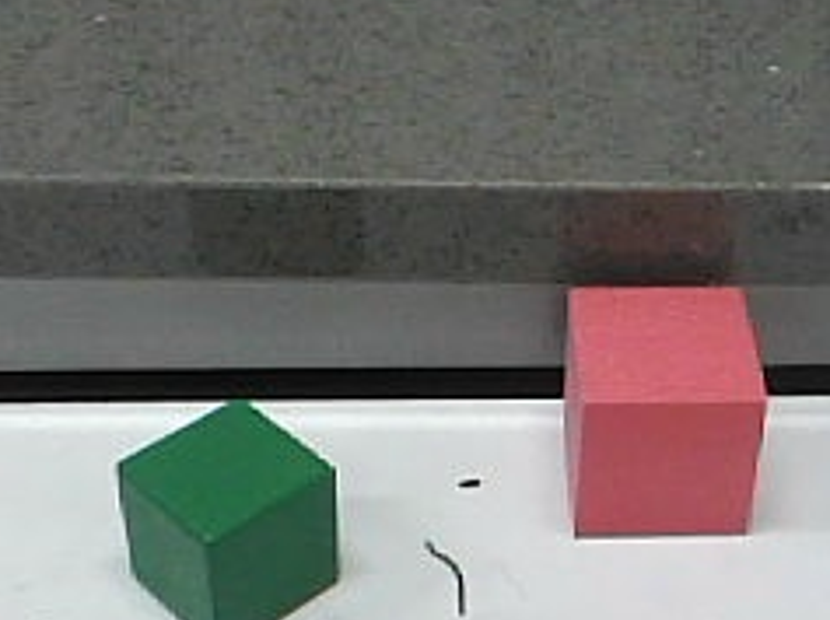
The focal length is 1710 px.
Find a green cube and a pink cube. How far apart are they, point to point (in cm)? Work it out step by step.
Green cube: pixel (225, 502), depth ≈ 51.2 cm
Pink cube: pixel (663, 362), depth ≈ 55.3 cm
Gap in the image plane ≈ 13.9 cm
Depth gap = 55.3 − 51.2 = 4.1 cm
Straight-line distance = √(gap in the image plane² + depth gap²) = √(13.9² + 4.1²) = 14.5 cm
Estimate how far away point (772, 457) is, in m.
0.61
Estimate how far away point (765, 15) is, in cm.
67.0
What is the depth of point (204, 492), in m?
0.52
